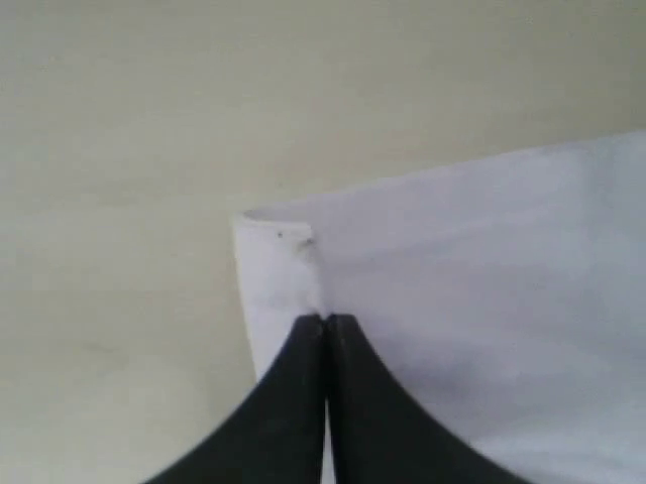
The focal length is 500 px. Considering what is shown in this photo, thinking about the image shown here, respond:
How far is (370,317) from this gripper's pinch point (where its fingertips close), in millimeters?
32

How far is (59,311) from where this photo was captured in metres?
0.15

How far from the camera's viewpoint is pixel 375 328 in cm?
14.9

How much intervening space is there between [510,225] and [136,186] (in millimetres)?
114

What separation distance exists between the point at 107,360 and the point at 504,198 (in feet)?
0.42

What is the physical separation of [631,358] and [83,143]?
0.17m

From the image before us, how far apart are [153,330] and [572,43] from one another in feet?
0.51

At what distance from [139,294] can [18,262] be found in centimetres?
3.8

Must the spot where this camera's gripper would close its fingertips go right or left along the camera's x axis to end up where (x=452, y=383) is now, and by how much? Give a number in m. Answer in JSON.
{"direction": "right", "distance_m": 0.037}

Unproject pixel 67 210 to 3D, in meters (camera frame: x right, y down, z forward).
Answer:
(-0.077, -0.003, 0.151)

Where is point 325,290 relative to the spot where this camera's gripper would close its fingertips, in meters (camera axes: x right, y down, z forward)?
(0.000, -0.010, 0.029)

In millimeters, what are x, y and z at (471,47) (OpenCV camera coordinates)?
(46, -53, 154)

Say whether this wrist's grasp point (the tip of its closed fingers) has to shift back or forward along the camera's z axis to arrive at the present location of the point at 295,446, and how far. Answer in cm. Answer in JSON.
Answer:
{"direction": "back", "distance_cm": 5.3}

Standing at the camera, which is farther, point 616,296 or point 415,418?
point 616,296

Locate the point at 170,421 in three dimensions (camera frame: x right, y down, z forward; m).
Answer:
(-0.044, 0.060, 0.147)

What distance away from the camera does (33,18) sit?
0.508 ft

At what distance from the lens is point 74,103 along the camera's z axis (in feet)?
0.50

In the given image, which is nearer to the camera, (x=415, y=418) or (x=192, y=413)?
(x=415, y=418)

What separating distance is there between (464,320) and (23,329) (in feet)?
0.43

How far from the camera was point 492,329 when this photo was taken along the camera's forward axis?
5.85 inches

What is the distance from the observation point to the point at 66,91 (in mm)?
154

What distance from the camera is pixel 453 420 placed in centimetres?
14.6

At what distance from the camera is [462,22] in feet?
0.51

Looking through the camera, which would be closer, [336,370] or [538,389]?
[336,370]

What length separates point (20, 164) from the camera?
0.500 feet
